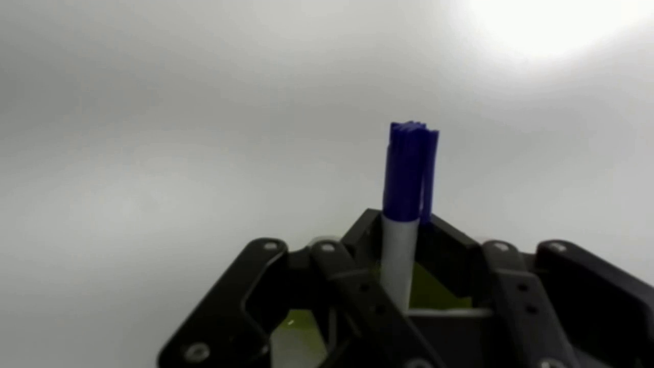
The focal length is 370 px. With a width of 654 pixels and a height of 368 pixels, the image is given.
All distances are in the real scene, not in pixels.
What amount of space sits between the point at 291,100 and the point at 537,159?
23.7 cm

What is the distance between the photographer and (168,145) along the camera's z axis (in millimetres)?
240

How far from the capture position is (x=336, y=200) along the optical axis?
0.27 m

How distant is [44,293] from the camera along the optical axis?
20.3 centimetres

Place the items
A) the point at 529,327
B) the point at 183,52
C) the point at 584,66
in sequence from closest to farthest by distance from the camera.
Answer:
the point at 529,327 → the point at 183,52 → the point at 584,66

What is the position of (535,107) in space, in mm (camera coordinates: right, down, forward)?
(199, -76, 363)

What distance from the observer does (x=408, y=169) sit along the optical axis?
13.9cm

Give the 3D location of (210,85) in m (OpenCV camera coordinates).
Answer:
(-0.082, -0.069, 0.257)

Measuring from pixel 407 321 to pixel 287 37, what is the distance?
0.25 metres

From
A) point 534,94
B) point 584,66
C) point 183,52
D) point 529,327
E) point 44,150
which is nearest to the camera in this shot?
point 529,327

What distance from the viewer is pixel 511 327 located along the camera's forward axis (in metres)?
0.08

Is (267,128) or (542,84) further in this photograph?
(542,84)

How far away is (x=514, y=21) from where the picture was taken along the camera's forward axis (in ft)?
1.23

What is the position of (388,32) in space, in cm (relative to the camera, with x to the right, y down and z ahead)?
(5.1, -13.0, 31.9)

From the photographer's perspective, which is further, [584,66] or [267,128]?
[584,66]

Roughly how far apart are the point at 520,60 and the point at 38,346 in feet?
1.42

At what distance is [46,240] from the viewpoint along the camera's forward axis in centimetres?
20.8

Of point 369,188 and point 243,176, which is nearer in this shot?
point 243,176

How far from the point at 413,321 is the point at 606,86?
1.469 feet

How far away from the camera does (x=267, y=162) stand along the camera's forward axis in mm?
260

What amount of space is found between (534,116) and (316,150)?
22.7cm

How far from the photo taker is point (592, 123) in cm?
38.6

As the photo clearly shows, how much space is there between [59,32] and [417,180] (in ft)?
0.78
